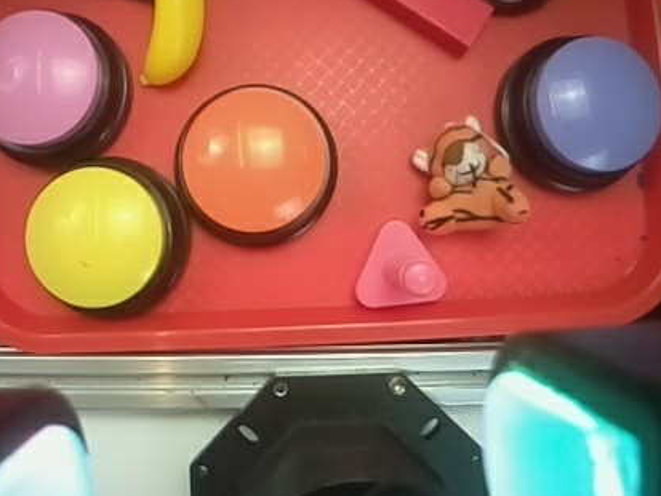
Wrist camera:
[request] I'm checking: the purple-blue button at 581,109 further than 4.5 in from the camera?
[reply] Yes
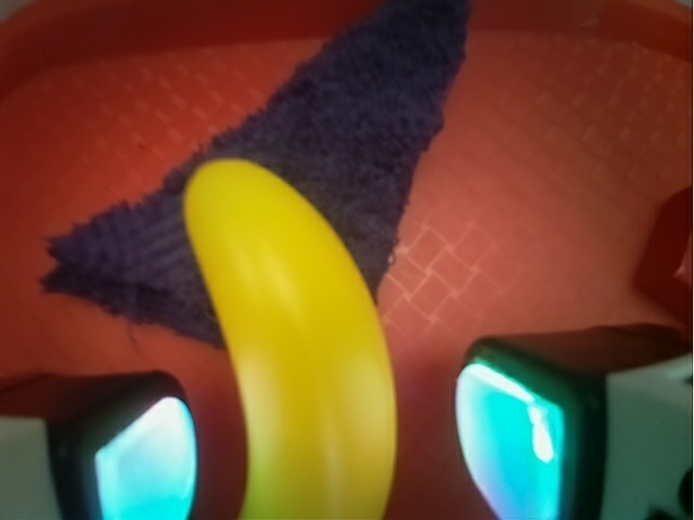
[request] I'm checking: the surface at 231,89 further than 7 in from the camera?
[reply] No
